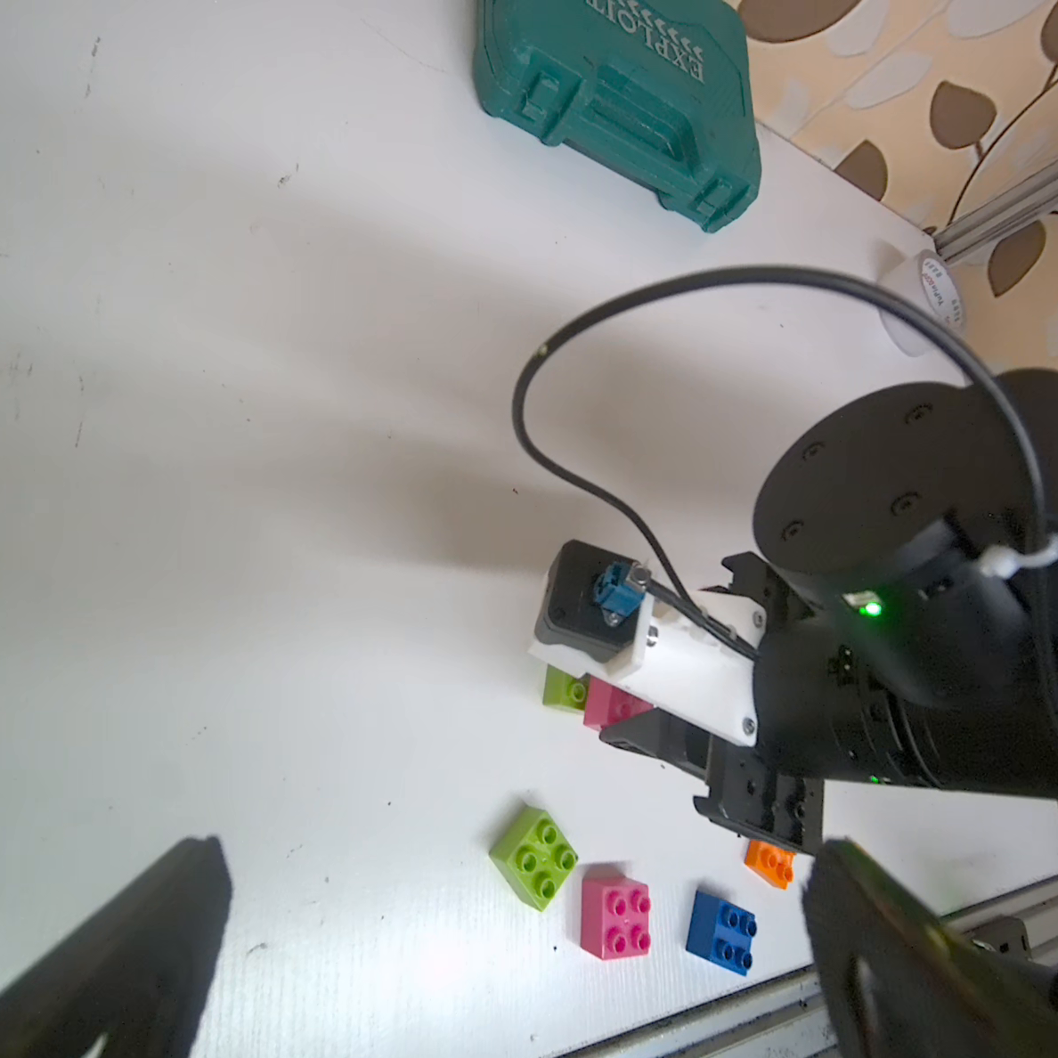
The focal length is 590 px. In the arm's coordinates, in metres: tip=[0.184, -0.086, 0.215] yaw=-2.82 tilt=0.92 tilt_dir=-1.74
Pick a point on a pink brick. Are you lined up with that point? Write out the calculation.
Pink brick: pixel (617, 899)
Spot straight below the gripper: (271, 785)
Gap right in the picture ≈ 0.174 m
Gap up in the picture ≈ -0.058 m
Picture right, in the arm's axes = (cos(yaw), sin(yaw)) = (cos(-2.82), sin(-2.82)) = (-0.949, -0.316)
Picture up, in the arm's axes = (-sin(yaw), cos(yaw)) = (0.316, -0.949)
Move = gap right × picture right + gap up × picture up = 0.174 × (-0.949, -0.316) + (-0.058) × (0.316, -0.949) = (-0.183, 0.000) m
Goal = tip + move = (0.184, -0.086) + (-0.183, 0.000) = (0.001, -0.086) m
Distance to move = √((-0.183)² + 0.000²) = 0.183 m
Lined up (within 0.02 m)? 0.183 ≥ 0.02, so no
